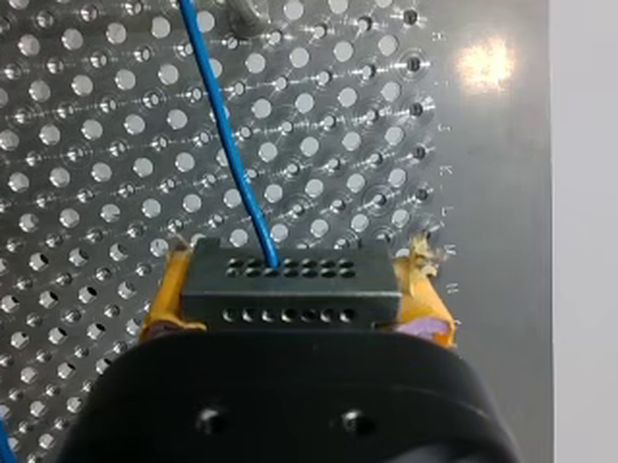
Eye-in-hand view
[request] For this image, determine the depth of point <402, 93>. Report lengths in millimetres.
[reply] 269 mm
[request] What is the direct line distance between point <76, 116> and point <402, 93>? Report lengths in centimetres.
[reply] 15.1 cm
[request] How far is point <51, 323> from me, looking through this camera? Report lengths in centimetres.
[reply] 29.1 cm
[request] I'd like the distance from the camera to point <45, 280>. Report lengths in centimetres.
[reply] 28.6 cm
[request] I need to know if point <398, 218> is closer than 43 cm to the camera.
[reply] yes
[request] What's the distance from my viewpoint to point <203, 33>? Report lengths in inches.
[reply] 10.2 in
